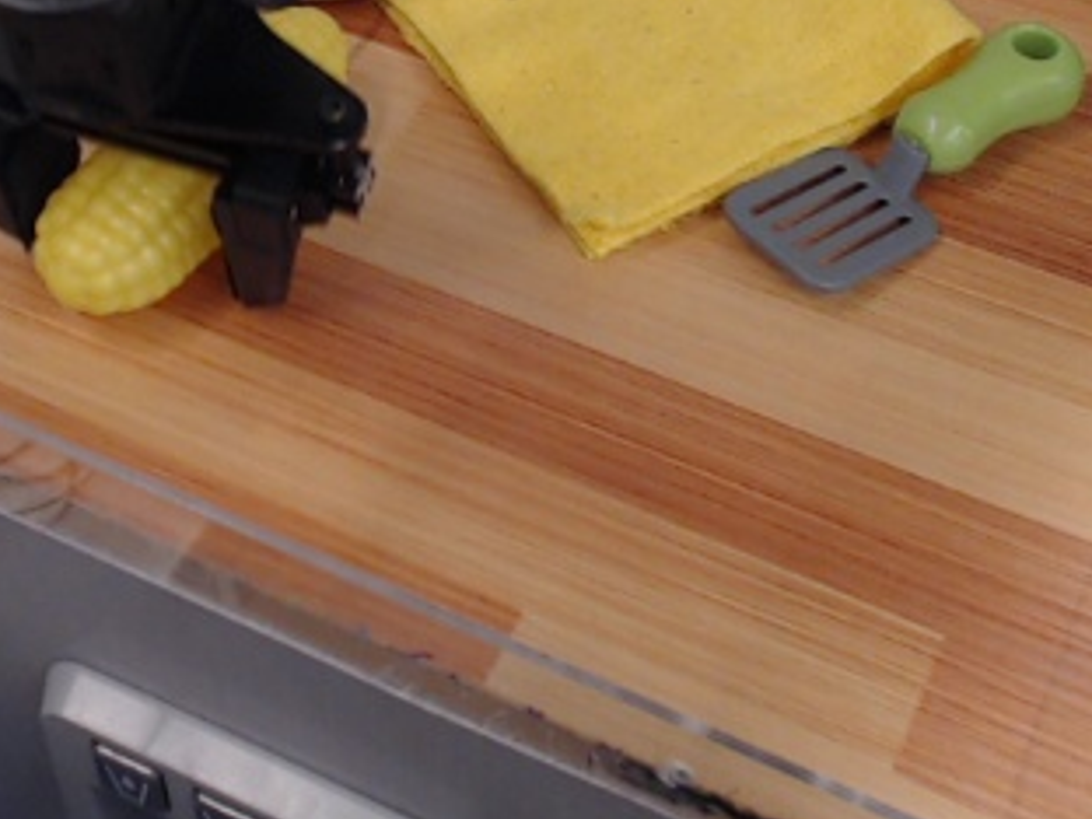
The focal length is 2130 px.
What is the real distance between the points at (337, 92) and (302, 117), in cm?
0.8
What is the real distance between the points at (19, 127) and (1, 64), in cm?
4.1
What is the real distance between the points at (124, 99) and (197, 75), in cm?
1.6
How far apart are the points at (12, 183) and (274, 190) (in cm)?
7.1
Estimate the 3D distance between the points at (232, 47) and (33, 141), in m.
0.07
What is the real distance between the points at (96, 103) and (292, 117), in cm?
3.6
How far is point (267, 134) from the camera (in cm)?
38.6
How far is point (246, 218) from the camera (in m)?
0.40
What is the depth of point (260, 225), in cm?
40.1
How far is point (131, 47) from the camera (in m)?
0.37
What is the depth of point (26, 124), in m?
0.44
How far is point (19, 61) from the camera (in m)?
0.39
